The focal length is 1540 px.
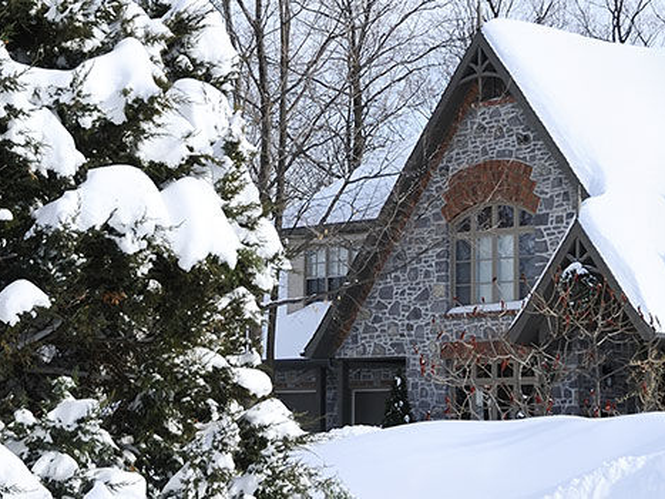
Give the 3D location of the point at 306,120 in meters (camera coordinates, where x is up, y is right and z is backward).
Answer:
(1.93, -0.38, -23.18)

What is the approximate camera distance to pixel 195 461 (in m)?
8.83

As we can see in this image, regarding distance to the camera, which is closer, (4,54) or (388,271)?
(4,54)

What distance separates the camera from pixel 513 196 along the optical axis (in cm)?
2150

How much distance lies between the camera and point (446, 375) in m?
21.7

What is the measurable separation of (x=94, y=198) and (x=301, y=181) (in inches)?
701

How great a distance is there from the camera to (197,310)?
9.03m

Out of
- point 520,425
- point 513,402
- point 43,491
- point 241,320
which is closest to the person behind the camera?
point 43,491

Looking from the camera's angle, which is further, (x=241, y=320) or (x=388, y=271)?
(x=388, y=271)

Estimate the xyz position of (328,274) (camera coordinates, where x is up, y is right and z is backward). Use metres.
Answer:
(-0.41, -0.07, -25.26)

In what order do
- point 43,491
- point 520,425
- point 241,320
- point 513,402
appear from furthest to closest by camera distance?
point 513,402 → point 520,425 → point 241,320 → point 43,491

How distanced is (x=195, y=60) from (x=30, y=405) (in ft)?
8.18

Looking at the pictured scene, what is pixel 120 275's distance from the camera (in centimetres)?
868

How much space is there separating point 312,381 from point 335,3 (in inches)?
249

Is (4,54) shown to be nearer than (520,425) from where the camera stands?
Yes

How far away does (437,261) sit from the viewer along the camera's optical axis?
72.9 ft

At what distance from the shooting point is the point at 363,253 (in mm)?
22571

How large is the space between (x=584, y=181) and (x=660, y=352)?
8.80 ft

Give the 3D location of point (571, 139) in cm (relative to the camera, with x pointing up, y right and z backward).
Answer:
(150, 324, -2074)

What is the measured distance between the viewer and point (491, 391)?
20977 mm

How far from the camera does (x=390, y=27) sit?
22715 millimetres

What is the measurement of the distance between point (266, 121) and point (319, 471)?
10.5 m

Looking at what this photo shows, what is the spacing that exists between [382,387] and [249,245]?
14.9 meters
